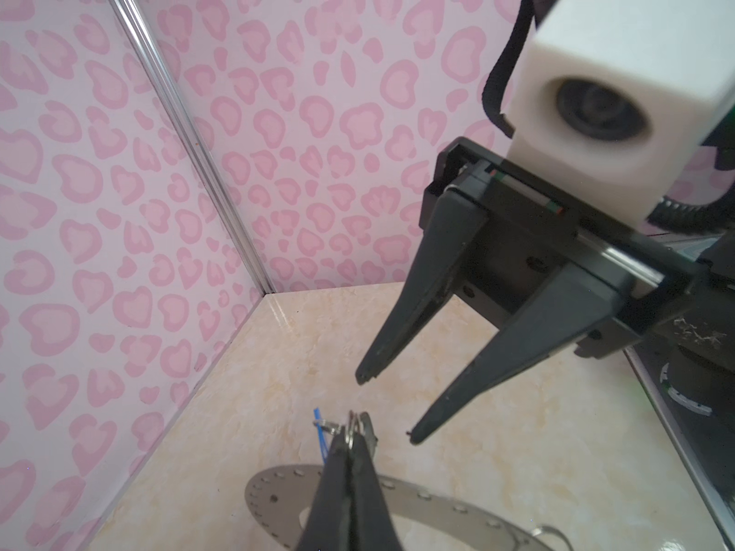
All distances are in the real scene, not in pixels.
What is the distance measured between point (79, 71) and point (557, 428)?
0.859 meters

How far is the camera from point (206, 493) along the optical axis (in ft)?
1.378

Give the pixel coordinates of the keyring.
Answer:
(280,491)

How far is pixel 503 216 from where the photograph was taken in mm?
121

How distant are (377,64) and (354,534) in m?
0.626

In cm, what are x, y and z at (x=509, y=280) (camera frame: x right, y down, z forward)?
(6.3, 0.2, 14.4)

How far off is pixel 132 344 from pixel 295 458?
351 mm

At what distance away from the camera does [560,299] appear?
0.355 feet

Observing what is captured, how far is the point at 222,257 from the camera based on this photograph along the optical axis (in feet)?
2.399

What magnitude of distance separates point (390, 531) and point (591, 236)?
11.4 cm

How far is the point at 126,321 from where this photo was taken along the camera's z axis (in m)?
0.512

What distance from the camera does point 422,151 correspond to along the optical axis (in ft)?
2.004

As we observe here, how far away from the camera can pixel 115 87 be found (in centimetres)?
52.9

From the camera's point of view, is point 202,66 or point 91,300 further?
point 202,66

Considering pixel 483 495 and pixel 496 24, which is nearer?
pixel 483 495

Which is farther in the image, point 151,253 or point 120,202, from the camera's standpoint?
point 151,253

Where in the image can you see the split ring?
(353, 426)

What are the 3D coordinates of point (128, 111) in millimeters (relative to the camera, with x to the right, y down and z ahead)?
(-451, -288, 548)

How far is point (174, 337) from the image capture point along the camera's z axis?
0.597 meters
